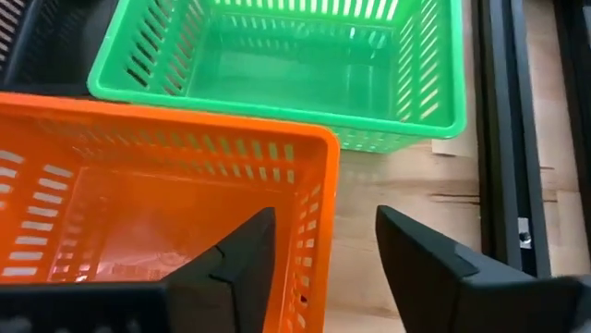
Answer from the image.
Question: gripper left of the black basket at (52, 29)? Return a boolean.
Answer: False

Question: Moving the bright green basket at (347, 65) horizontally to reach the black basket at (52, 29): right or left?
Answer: left

